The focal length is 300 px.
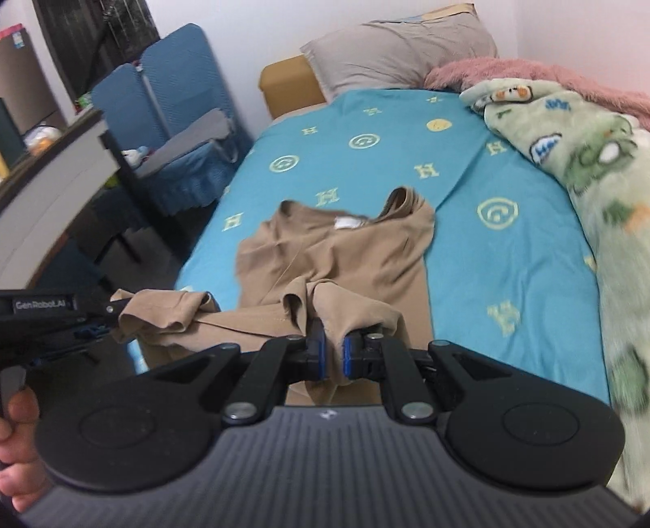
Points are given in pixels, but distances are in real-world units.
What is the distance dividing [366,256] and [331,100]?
75.1cm

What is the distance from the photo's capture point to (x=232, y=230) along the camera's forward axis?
1.858 ft

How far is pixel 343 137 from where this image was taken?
28.10 inches

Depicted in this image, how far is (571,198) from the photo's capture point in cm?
35.8

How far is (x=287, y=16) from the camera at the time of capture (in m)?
0.901

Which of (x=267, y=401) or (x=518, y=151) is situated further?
(x=518, y=151)

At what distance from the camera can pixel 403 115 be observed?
733mm

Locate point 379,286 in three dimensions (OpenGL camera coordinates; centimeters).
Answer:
(5.6, -4.0, -34.4)

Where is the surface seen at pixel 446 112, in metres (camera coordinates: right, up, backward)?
(0.308, 0.369, -0.701)

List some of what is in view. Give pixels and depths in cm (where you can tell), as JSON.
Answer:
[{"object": "green cartoon-print fleece blanket", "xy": [589, 163]}, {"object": "grey pillow", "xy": [402, 53], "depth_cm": 81.3}]

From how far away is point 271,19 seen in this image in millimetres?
913

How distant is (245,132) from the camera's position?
4.237 feet

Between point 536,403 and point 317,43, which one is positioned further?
point 317,43

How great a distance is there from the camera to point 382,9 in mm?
851

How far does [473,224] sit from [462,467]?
1.472ft

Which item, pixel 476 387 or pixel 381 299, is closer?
pixel 476 387

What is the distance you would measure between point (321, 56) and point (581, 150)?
86.4 cm

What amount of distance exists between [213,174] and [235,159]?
11.5 centimetres
